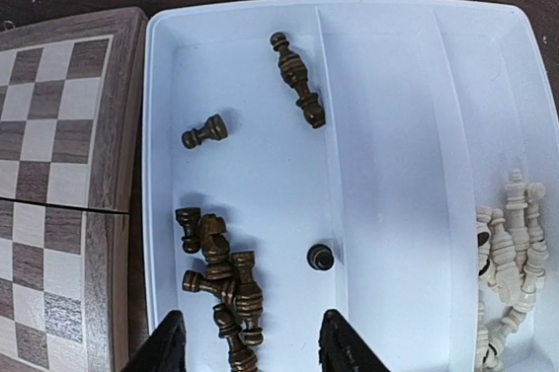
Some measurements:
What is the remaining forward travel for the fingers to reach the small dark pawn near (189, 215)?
9.7 centimeters.
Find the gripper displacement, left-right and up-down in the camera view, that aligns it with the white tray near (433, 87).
You'd go 12.5 centimeters to the right and 4.3 centimeters up.
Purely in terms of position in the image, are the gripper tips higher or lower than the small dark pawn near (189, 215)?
In the image, the gripper tips appear lower than the small dark pawn near (189, 215).
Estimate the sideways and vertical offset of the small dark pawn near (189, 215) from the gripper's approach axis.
The alignment correction needed for the small dark pawn near (189, 215) in the gripper frame is 3.6 centimeters to the left and 2.6 centimeters down.
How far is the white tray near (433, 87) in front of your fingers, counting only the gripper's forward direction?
14.2 centimeters forward.
